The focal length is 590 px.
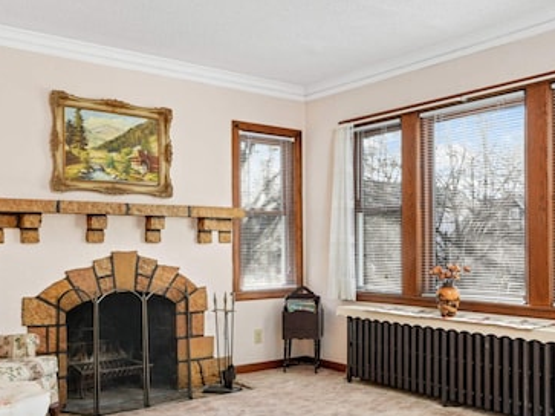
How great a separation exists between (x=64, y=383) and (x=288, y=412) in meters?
1.69

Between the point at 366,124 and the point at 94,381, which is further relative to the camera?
the point at 366,124

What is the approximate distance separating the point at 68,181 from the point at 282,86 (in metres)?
2.34

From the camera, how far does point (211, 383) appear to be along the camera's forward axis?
201 inches

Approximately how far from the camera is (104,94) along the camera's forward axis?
486 centimetres

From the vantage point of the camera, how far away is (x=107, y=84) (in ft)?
16.0

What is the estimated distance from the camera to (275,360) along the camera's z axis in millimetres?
5753

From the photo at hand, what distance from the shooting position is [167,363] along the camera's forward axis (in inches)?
200

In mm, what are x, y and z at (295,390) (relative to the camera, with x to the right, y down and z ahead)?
(154, 1530, 4851)

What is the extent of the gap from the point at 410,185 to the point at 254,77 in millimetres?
1812

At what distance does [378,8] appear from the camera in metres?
4.04

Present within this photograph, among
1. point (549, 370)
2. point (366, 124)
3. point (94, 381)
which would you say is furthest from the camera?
point (366, 124)

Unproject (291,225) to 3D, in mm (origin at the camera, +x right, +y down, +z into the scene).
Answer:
(143, 186, 6039)

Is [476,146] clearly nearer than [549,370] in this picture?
No

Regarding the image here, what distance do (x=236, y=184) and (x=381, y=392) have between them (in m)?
2.30

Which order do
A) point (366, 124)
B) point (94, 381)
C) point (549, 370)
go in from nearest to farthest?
1. point (549, 370)
2. point (94, 381)
3. point (366, 124)

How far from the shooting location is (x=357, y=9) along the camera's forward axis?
4.07 meters

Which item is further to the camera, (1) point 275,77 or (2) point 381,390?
(1) point 275,77

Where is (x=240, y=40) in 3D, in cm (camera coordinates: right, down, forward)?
(-28, -128, 467)

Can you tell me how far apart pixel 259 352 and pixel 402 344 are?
1530mm

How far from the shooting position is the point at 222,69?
544 centimetres

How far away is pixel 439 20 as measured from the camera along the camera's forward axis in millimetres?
4266

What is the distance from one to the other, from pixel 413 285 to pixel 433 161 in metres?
1.06
